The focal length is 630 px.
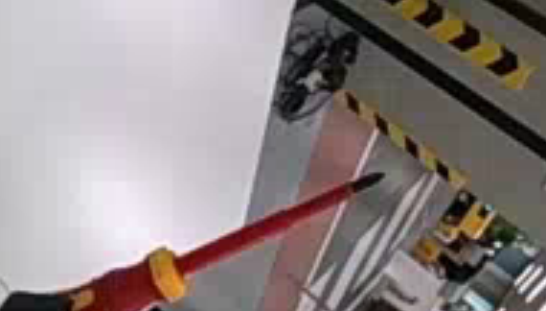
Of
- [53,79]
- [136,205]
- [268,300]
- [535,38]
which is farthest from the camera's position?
[268,300]

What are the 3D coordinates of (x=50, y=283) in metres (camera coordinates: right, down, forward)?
(-0.226, 0.131, 0.656)

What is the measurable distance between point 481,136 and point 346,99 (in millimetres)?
716

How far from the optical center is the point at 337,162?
447.1 cm

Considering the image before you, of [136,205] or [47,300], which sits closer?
[47,300]

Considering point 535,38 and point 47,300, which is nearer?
point 47,300

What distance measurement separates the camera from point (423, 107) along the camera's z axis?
283.2cm

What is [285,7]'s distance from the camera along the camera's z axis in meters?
0.671

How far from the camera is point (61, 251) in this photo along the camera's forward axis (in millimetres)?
635

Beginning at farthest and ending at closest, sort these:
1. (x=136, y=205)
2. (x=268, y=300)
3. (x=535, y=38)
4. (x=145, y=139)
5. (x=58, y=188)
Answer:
(x=268, y=300)
(x=535, y=38)
(x=136, y=205)
(x=145, y=139)
(x=58, y=188)

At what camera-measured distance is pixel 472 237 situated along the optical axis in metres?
10.457

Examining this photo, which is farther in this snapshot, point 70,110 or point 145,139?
point 145,139

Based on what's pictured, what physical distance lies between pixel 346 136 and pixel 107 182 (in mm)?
3676

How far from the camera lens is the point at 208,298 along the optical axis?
4089 millimetres

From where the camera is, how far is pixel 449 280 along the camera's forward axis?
10.510 metres

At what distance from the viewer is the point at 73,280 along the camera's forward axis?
2.259 feet

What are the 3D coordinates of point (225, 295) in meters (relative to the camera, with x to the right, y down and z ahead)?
(-0.310, 0.949, 4.282)

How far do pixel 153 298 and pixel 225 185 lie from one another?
0.570 m

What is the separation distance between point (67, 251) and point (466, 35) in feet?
7.455

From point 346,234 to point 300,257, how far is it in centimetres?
90.4

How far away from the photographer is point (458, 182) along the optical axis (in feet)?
9.461

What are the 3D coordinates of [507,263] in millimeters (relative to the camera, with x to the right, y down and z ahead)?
(3962, 1819, 10219)

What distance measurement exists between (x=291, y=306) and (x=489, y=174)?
335.0cm
